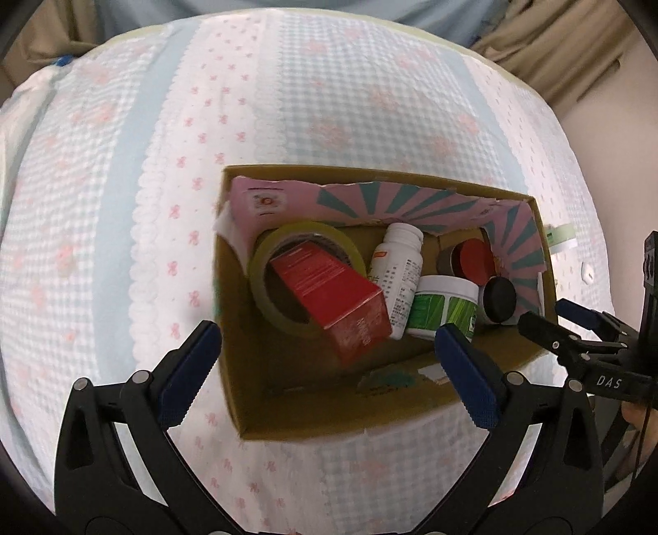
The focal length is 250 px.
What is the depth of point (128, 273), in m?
0.203
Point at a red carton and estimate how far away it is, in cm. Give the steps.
Position in the image: (333, 296)
Endpoints: (309, 314), (360, 274)
Apparent size = sqrt((360 - 309)^2 + (314 - 274)^2) = 65 px
Real size ≈ 4.1 cm
Distance = focal length * real size / apparent size = 250 * 4.1 / 65 = 15.8 cm
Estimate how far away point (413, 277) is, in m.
0.222
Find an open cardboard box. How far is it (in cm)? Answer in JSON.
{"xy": [263, 383], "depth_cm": 19.6}
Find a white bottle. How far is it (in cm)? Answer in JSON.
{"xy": [397, 272], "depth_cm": 21.8}
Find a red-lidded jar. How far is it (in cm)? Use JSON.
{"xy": [473, 259], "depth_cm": 24.7}
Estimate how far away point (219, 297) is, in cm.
13.4
